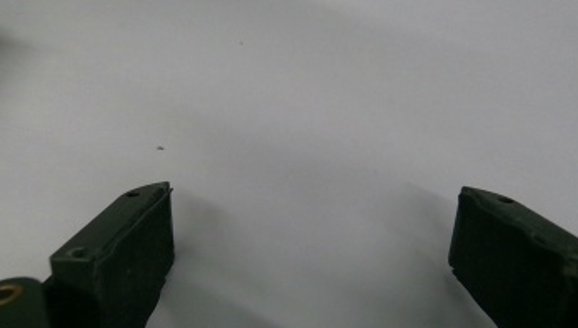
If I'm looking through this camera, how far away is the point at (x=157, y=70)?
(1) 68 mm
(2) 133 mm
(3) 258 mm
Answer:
2
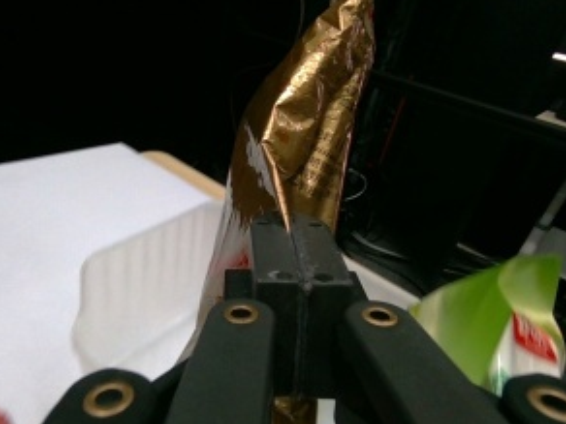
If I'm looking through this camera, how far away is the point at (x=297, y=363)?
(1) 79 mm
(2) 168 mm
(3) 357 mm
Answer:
1
